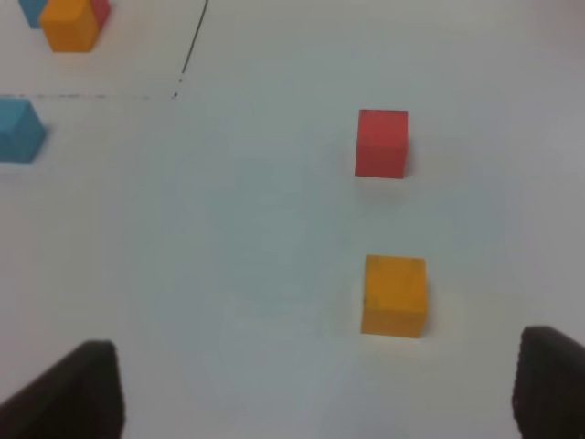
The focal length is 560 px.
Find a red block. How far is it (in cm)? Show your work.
Location: (381, 143)
Endpoints: (380, 177), (384, 110)
Span in pixels = sqrt((384 - 380)^2 + (177 - 110)^2) = 67 px
Physical span: about 5.5 cm
Distance = focal length * physical span / span in pixels = 560 * 5.5 / 67 = 46.0 cm
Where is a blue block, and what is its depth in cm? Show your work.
Location: (18, 131)
Endpoints: (23, 98), (23, 163)
Span in pixels = 163 - 98 = 65 px
Physical span: about 5.6 cm
Distance = focal length * physical span / span in pixels = 560 * 5.6 / 65 = 48.2 cm
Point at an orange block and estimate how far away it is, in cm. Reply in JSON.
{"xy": [393, 294], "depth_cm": 35.7}
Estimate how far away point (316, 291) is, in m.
0.399
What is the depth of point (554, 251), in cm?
41.9
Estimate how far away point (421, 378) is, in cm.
35.8
